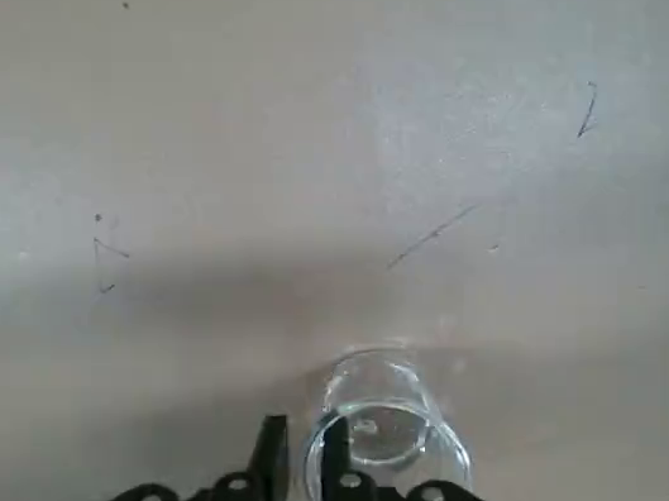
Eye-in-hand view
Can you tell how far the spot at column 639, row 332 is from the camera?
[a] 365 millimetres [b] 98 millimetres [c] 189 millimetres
c
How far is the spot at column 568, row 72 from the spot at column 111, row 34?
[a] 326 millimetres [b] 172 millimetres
b
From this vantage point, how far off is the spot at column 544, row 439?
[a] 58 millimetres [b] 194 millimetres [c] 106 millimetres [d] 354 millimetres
b
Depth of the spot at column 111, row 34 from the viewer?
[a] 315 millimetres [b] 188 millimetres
b
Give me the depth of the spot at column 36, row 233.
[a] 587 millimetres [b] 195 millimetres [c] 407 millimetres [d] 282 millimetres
b
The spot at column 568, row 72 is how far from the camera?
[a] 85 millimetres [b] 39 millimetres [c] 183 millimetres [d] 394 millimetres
c
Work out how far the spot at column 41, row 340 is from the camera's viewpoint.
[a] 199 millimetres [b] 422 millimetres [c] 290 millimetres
a
